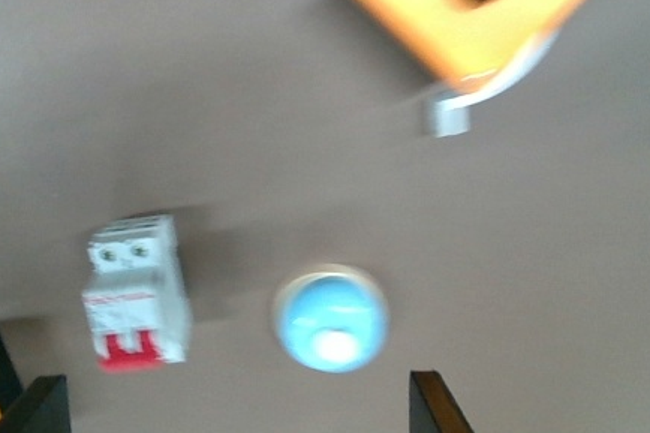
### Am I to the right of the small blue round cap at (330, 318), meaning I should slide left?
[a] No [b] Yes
a

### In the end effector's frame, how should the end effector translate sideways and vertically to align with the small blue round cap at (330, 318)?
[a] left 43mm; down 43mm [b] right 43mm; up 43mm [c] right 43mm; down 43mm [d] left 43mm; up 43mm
c

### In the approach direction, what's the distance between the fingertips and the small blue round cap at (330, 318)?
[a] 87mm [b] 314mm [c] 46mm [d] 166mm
d

